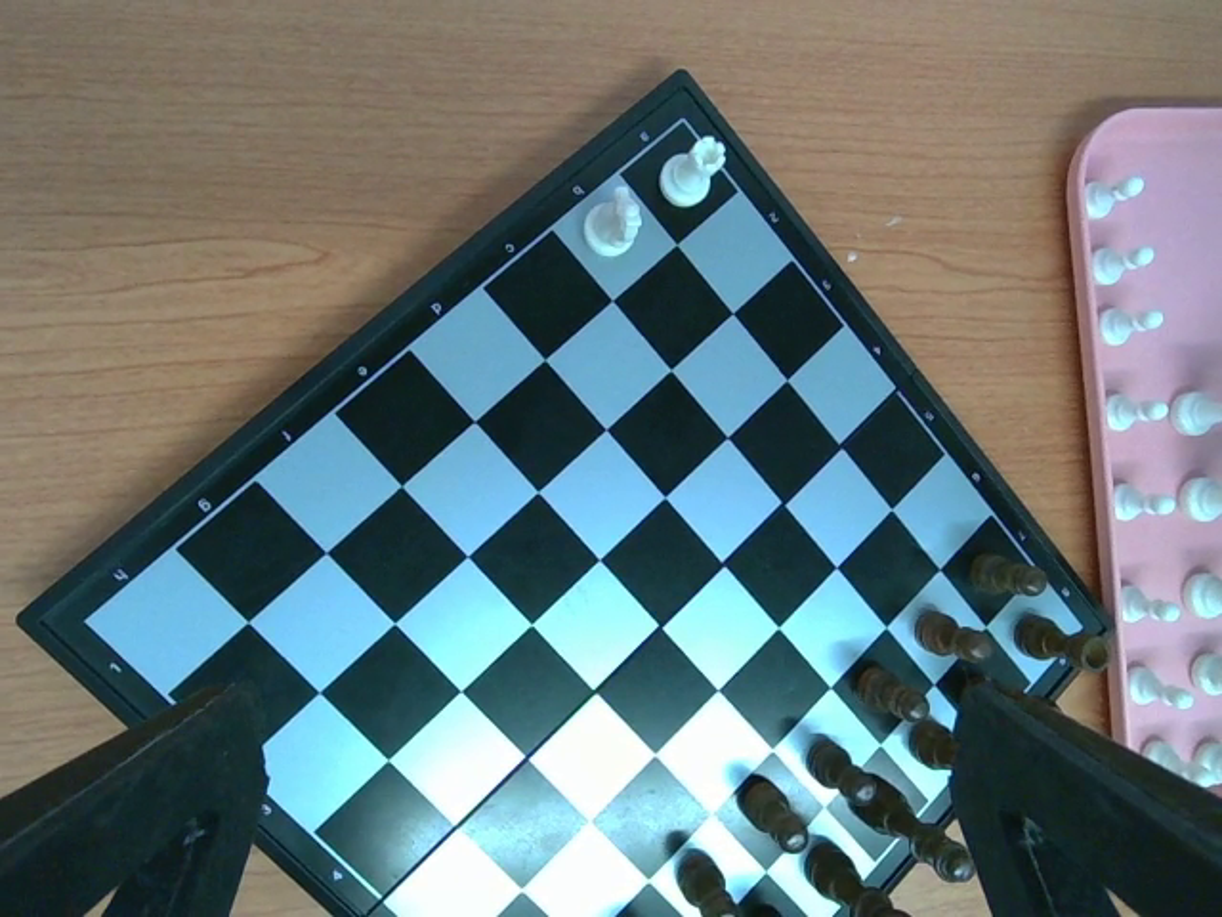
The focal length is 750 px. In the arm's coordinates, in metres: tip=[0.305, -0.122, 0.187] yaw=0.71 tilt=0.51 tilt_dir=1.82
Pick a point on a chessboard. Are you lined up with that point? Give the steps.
Chessboard: at (554, 564)
Going straight down, the gripper lands at: (495, 575)
Gap right in the picture ≈ 0.020 m
Gap up in the picture ≈ 0.004 m
Picture right, in the arm's axes = (cos(yaw), sin(yaw)) = (cos(0.71), sin(0.71)) = (0.758, 0.652)
Picture up, in the arm's axes = (-sin(yaw), cos(yaw)) = (-0.652, 0.758)
Move = gap right · picture right + gap up · picture up = 0.020 · (0.758, 0.652) + 0.004 · (-0.652, 0.758) = (0.013, 0.016) m
Target = tip + move = (0.305, -0.122) + (0.013, 0.016) = (0.318, -0.106) m
Length of the move = √(0.013² + 0.016²) = 0.021 m
Lined up (within 0.02 m)? 0.021 ≥ 0.02, so no
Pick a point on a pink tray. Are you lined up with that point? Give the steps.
Pink tray: at (1169, 148)
Going straight down, the gripper lands at: (495, 575)
Gap right in the picture ≈ 0.296 m
Gap up in the picture ≈ 0.179 m
Picture right, in the arm's axes = (cos(yaw), sin(yaw)) = (cos(0.71), sin(0.71)) = (0.758, 0.652)
Picture up, in the arm's axes = (-sin(yaw), cos(yaw)) = (-0.652, 0.758)
Move = gap right · picture right + gap up · picture up = 0.296 · (0.758, 0.652) + 0.179 · (-0.652, 0.758) = (0.108, 0.329) m
Target = tip + move = (0.305, -0.122) + (0.108, 0.329) = (0.413, 0.207) m
Length of the move = √(0.108² + 0.329²) = 0.346 m
Lined up (within 0.02 m)? 0.346 ≥ 0.02, so no
